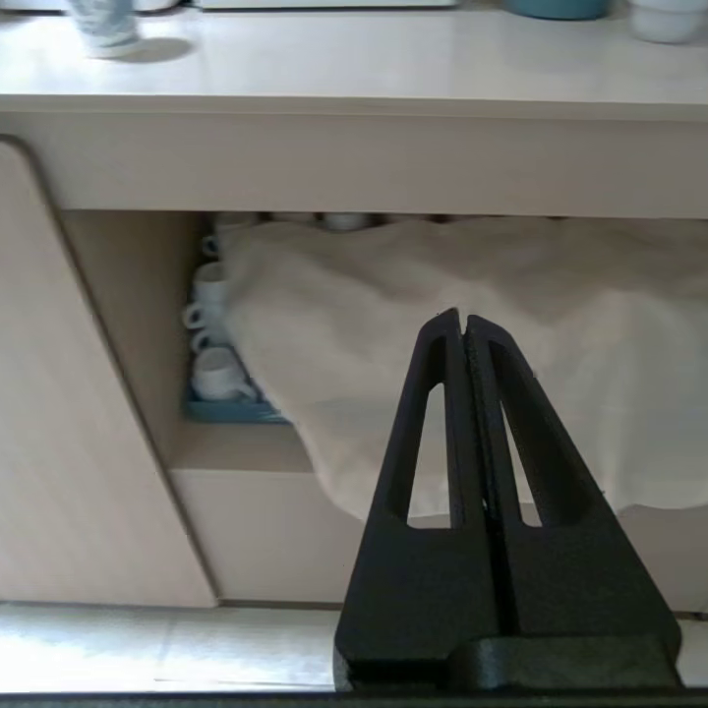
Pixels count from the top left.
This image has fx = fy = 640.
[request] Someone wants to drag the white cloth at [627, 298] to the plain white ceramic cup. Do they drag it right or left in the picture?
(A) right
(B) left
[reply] (B) left
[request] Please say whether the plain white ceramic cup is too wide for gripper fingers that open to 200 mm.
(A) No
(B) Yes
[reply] (A) No
